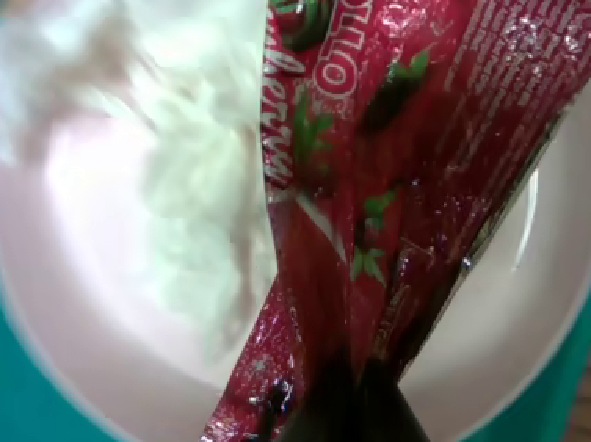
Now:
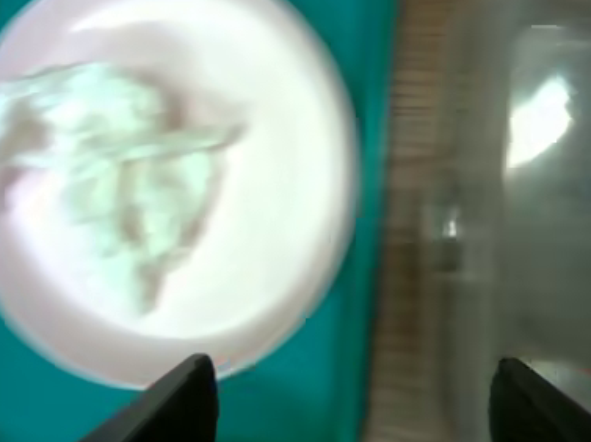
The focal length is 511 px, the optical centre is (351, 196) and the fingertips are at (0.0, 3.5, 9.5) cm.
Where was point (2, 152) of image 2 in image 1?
[62, 80]
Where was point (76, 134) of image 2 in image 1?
[190, 81]
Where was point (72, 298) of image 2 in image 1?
[110, 313]
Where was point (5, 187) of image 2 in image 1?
[45, 130]
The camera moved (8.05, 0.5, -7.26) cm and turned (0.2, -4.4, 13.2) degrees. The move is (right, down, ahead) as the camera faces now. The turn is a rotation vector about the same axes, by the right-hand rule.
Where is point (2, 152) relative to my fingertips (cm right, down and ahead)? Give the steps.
Same point in image 1: (62, 80)
Lens distortion: small
Corrected for the turn = (62, 80) rotated by (-0.2, 4.4, -13.2) degrees = (94, 148)
Disparity in x = 94 − 2 = 92 px
Pixels from centre = 94 − 351 = -257 px
Depth = (focal length × move right − pixels from centre × move ahead) ÷ disparity = (511 × 8.05 − (-257) × (-7.26)) ÷ 92 = (4113.55 − 1865.82) ÷ 92 = 2247.73 ÷ 92 = 24.4 cm
Right of the camera ≈ -16.9 cm
Down from the camera ≈ -2.1 cm
From the fingertips = (right, down, depth) − fingertips = (-16.9, -2.1, 24.4) − (0.0, 3.5, 9.5) = (-16.9, -5.6, 14.9) cm
Between the fingers? no
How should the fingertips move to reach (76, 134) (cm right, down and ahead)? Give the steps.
Same point in image 1: (190, 81)
Lens distortion: small
Corrected for the turn = (190, 81) rotated by (-0.2, 4.4, -13.2) degrees = (211, 120)
Disparity in x = 211 − 76 = 135 px
Pixels from centre = 211 − 351 = -140 px
Depth = (focal length × move right − pixels from centre × move ahead) ÷ disparity = (511 × 8.05 − (-140) × (-7.26)) ÷ 135 = (4113.55 − 1016.4) ÷ 135 = 3097.15 ÷ 135 = 22.9 cm
Right of the camera ≈ -12.5 cm
Down from the camera ≈ -2.8 cm
From the fingertips = (right, down, depth) − fingertips = (-12.5, -2.8, 22.9) − (0.0, 3.5, 9.5) = (-12.5, -6.3, 13.4) cm
Between the fingers? no
